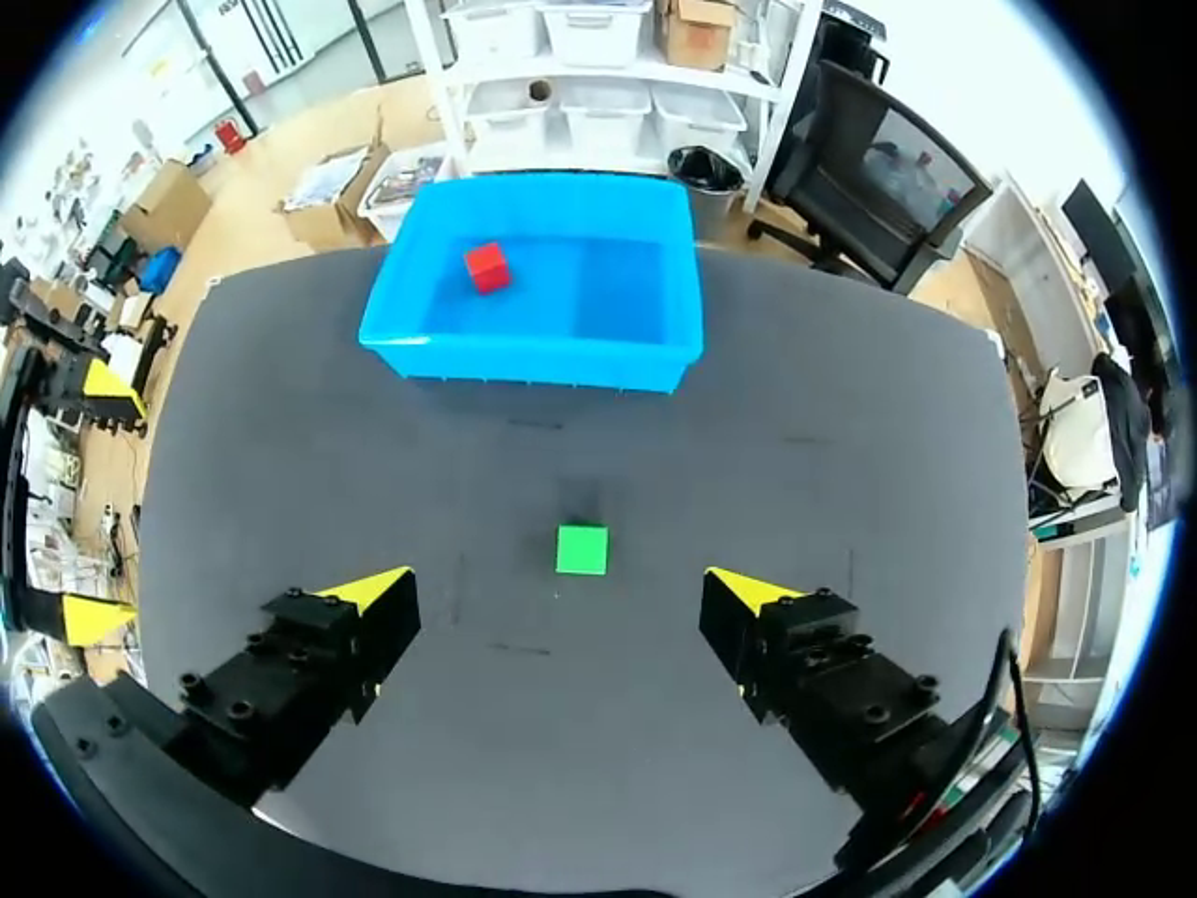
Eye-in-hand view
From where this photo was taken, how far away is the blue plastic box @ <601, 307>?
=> About 30.8 cm
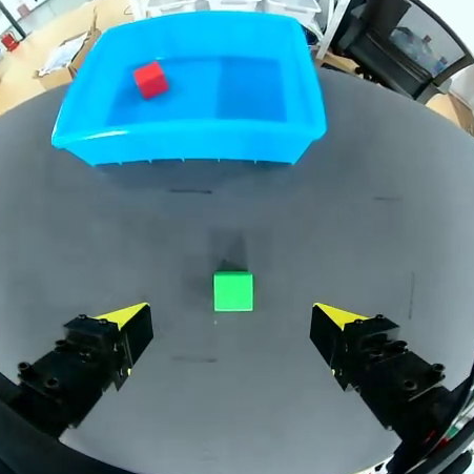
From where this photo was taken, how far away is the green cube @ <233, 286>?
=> About 16.2 cm
